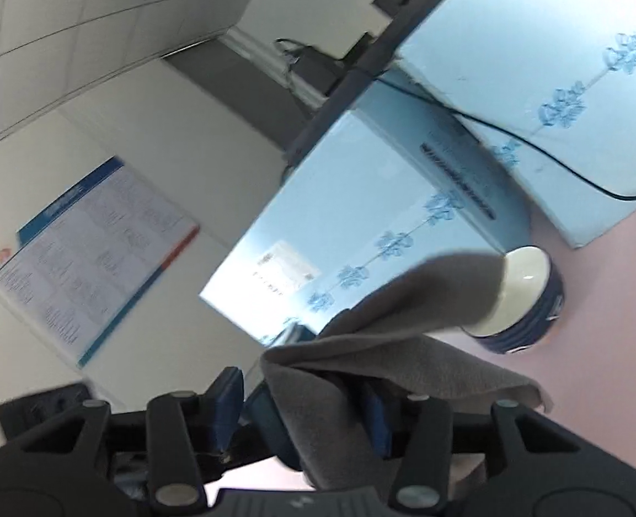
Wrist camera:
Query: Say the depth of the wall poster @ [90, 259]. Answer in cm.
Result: 192.3 cm
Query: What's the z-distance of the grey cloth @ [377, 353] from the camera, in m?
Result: 0.115 m
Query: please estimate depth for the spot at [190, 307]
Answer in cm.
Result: 212.4 cm
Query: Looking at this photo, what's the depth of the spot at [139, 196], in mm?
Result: 2305 mm
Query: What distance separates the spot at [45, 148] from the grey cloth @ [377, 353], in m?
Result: 2.670 m
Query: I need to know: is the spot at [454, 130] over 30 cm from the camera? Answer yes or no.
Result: Yes
